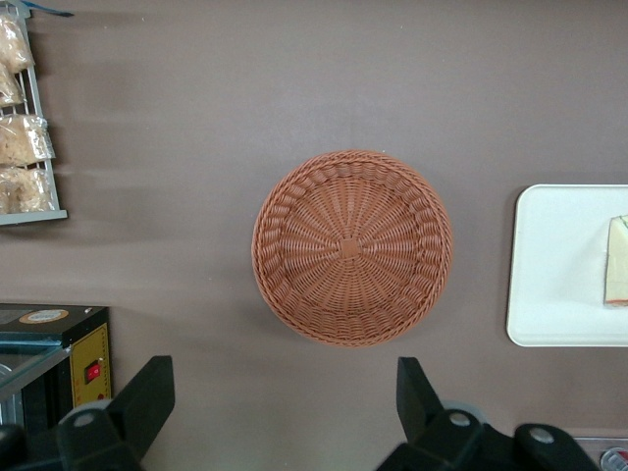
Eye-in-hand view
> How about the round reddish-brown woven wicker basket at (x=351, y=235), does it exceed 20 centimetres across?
Yes
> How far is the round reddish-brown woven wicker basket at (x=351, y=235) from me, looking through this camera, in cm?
59.4
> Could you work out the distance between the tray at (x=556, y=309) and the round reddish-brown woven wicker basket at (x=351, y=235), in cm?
36.3
